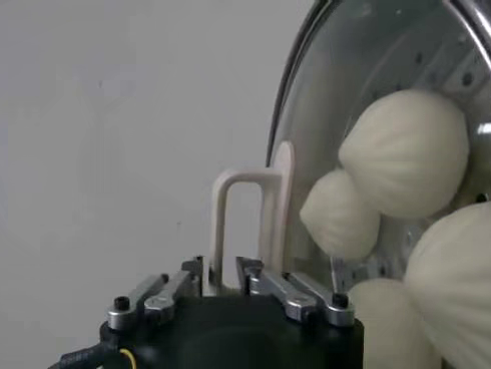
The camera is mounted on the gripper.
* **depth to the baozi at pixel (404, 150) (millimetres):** 182
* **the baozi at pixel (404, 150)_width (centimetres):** 6.5
